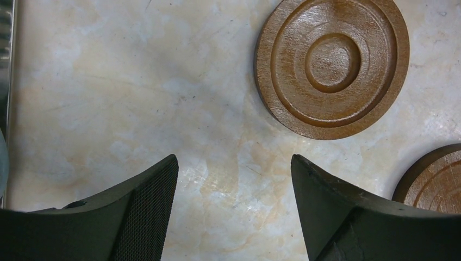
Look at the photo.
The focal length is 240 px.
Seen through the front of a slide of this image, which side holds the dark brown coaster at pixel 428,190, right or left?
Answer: right
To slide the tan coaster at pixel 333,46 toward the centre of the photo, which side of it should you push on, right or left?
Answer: right
